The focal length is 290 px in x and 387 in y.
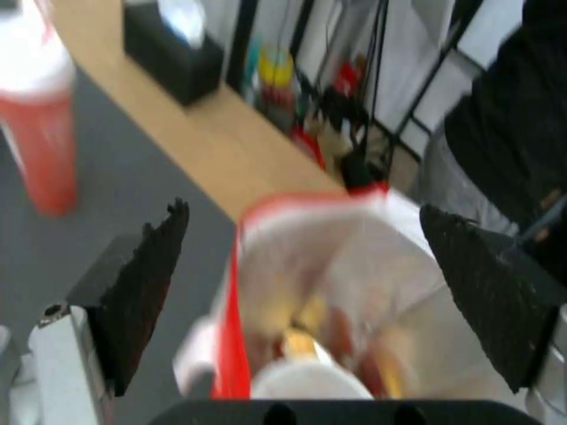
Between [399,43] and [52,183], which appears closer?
[52,183]

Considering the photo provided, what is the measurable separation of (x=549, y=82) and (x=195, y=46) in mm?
756

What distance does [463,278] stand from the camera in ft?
0.317

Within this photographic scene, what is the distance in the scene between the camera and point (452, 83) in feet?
7.741

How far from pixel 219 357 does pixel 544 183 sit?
0.777m

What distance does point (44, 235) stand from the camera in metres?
0.413

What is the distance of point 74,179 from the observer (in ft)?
1.419

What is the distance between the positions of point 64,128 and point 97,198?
125mm

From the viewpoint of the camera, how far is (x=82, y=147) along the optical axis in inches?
20.07

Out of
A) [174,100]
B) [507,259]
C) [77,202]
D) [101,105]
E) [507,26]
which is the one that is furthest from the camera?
[507,26]

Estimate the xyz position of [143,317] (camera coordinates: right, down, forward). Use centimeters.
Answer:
(-4.3, 2.4, 8.9)

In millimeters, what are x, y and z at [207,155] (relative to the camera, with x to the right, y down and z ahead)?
(-164, -94, 618)

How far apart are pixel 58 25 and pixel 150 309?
0.794 meters

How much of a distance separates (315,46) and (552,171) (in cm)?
129.7

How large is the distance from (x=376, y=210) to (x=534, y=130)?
1.944 ft

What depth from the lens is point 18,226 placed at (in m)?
0.407

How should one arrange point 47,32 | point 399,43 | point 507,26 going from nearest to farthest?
point 47,32 → point 507,26 → point 399,43

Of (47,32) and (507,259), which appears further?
(47,32)

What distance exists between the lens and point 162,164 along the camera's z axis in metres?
0.557

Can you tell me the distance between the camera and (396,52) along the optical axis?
248.2 cm

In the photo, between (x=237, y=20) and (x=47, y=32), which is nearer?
(x=47, y=32)

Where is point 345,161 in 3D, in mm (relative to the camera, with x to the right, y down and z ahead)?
(458, -295, 2152)

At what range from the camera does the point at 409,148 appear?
2.690 metres
